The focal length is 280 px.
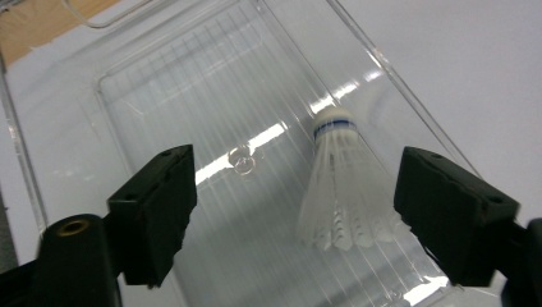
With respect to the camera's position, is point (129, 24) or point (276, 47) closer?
point (276, 47)

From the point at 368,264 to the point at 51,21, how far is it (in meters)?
0.358

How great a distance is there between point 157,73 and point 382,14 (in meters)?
0.174

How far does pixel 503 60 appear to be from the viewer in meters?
0.180

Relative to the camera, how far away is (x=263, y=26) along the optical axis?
212mm

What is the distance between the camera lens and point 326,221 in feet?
0.564

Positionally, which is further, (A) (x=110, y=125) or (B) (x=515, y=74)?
(A) (x=110, y=125)

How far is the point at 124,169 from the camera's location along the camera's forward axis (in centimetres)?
20.1

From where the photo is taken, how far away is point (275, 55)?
0.671 feet

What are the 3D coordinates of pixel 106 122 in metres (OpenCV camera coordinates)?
(-0.126, -0.024, 0.212)

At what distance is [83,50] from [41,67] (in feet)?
0.129

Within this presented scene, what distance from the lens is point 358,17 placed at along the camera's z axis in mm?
203

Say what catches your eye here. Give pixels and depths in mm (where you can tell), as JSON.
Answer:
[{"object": "white shuttlecock", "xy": [343, 192], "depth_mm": 175}, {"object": "clear tray", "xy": [58, 82]}]

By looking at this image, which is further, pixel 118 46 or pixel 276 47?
pixel 118 46

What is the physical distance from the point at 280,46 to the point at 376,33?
6.9 cm

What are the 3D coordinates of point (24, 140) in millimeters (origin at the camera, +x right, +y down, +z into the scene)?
(-196, -11, 219)

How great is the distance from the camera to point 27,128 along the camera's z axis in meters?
0.221

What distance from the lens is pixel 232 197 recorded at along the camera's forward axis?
0.607ft
